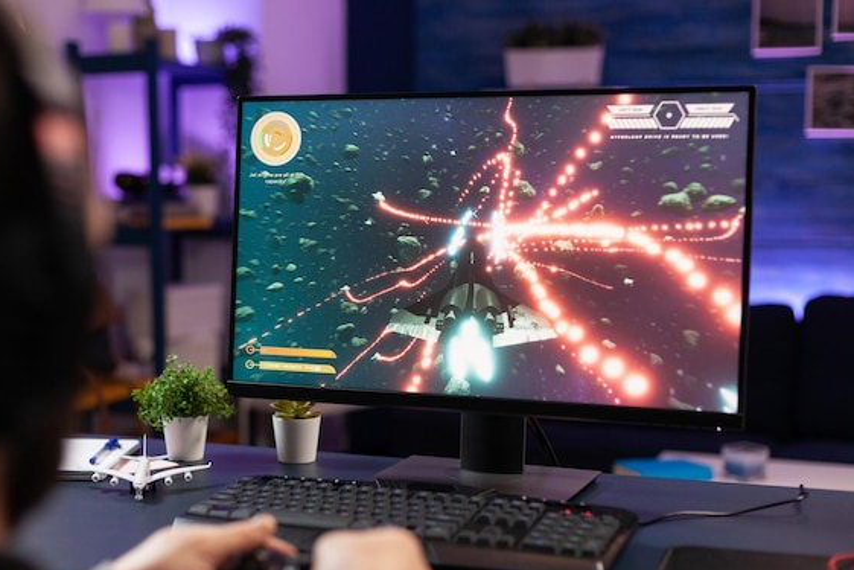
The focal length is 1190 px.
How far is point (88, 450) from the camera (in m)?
1.616
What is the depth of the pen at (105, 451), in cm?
161.3
